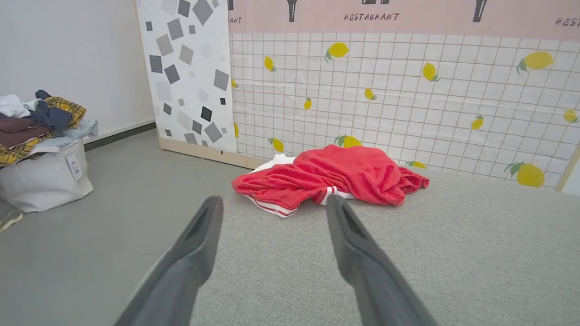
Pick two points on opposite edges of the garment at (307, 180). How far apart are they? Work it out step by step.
Actual size: about 28.8 cm
Endpoints: (233, 188), (411, 170)
Size in the image = sqrt((411 - 233)^2 + (188 - 170)^2) = 179 px
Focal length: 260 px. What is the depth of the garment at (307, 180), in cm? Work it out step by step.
Depth = focal length * actual size / size in the image = 260 * 28.8 / 179 = 41.8 cm
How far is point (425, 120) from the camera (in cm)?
89.9
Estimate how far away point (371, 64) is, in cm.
90.1
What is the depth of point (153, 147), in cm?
166.9
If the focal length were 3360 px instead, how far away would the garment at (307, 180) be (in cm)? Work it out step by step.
Depth = focal length * actual size / size in the image = 3360 * 28.8 / 179 = 540.6 cm
